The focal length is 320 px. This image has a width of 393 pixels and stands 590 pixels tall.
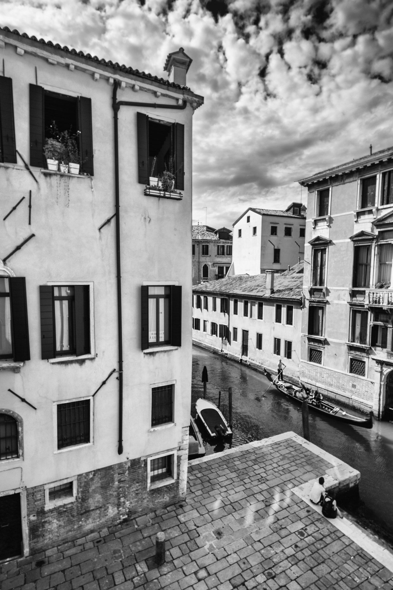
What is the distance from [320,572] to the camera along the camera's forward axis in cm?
836

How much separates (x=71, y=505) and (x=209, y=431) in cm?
951

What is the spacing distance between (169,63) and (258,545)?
1468cm

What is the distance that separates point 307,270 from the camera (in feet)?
79.0

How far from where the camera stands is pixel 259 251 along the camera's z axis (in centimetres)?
3931

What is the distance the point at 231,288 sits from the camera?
35.7m

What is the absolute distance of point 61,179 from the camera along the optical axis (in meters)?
8.09

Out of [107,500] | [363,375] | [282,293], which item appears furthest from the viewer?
[282,293]

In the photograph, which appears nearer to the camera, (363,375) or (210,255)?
(363,375)

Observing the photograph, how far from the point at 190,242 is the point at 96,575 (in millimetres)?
9184

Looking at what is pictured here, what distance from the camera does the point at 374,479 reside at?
14.6 meters

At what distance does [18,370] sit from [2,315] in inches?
56.5

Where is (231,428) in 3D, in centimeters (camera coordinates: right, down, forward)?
(207, 797, 1895)

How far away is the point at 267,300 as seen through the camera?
2930 centimetres

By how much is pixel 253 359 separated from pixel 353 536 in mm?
21727

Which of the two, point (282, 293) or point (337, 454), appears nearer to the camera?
point (337, 454)

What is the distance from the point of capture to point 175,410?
10.3 metres

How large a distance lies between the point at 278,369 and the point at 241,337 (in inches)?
282

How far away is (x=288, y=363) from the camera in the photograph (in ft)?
88.1

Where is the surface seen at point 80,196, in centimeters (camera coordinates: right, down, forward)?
(-307, -260, 834)

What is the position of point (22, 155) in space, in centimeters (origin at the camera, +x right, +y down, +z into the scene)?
(-422, -338, 766)

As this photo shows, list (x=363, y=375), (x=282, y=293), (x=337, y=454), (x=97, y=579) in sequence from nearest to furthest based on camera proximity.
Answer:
(x=97, y=579), (x=337, y=454), (x=363, y=375), (x=282, y=293)
